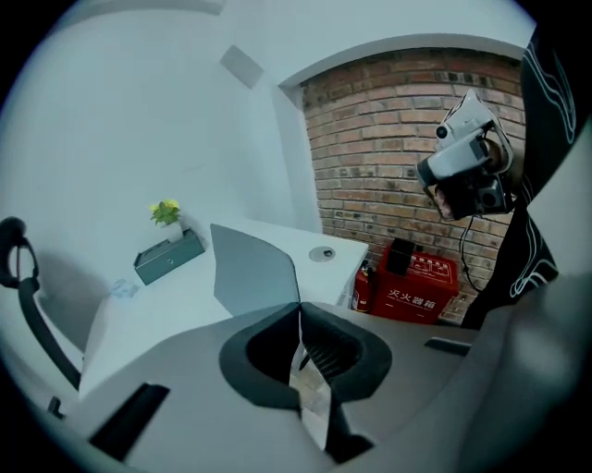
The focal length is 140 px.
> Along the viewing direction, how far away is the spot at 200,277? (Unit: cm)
31.4 cm
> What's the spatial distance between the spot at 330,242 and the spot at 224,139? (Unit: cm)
61.7 cm
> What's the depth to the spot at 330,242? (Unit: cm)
37.4 cm
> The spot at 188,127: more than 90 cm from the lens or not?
Nope
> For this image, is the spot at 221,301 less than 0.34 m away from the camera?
Yep
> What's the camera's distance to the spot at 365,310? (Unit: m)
0.714 m
